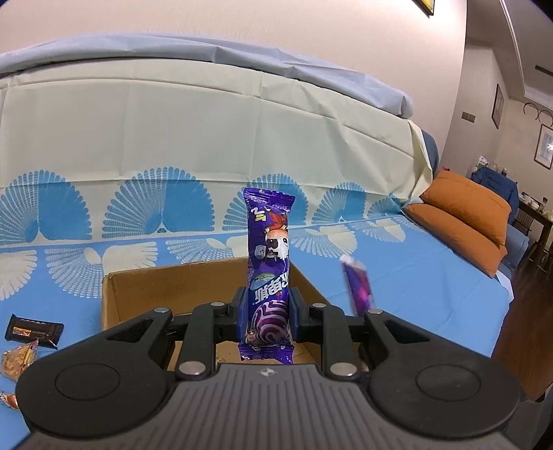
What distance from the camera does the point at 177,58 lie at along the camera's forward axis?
1.522 ft

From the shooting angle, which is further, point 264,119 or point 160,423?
point 264,119

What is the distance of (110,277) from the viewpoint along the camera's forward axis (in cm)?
28.8

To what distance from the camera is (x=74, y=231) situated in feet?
1.436

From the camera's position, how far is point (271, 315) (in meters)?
0.137

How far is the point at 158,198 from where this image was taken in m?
0.535

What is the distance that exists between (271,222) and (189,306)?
291 mm

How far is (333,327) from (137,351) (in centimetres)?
6.4

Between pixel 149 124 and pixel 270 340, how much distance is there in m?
0.511

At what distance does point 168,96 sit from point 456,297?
3.010 ft

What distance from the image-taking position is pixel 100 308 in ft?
1.225

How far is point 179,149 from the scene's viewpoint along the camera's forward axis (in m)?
0.526

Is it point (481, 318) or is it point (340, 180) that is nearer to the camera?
point (481, 318)

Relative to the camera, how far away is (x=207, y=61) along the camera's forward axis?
19.86 inches

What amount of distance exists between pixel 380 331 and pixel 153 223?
22.04 inches

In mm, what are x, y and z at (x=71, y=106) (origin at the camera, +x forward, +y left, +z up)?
(360, 404, 254)

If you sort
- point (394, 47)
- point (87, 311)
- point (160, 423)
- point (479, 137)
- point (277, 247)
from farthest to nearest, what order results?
point (479, 137), point (394, 47), point (87, 311), point (277, 247), point (160, 423)

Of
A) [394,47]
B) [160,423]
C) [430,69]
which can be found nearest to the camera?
[160,423]

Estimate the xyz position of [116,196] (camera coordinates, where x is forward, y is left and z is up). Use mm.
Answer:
(477, 328, 75)

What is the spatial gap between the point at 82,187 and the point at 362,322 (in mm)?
558

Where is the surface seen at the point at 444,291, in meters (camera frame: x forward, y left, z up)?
(0.610, -0.517, -0.177)

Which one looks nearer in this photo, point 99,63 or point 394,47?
point 99,63

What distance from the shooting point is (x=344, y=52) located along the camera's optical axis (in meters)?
0.778
